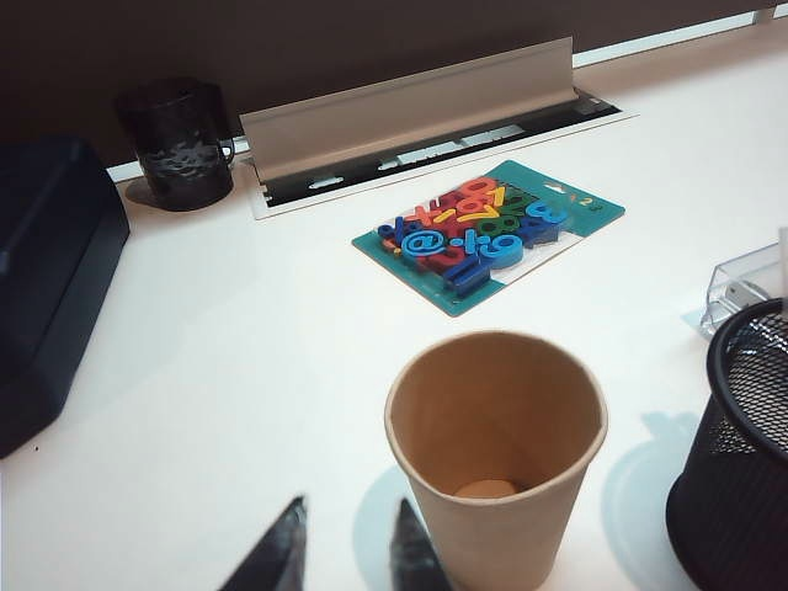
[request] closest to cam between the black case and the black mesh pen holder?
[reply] The black mesh pen holder.
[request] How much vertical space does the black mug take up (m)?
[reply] 0.095 m.
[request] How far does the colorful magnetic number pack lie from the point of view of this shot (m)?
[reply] 0.424 m.
